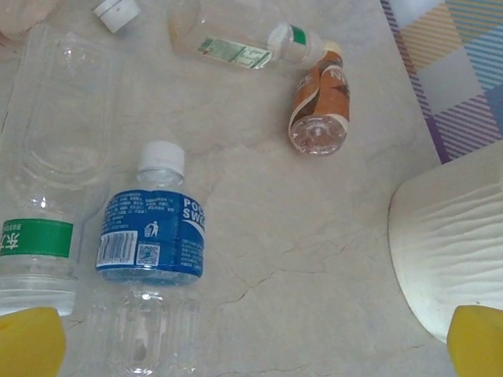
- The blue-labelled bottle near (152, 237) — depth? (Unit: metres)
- Somewhere near 0.220 m.
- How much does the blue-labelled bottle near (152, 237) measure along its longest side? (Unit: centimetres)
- It's about 9.5 cm long.
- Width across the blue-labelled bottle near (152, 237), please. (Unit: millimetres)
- Close to 61 mm.
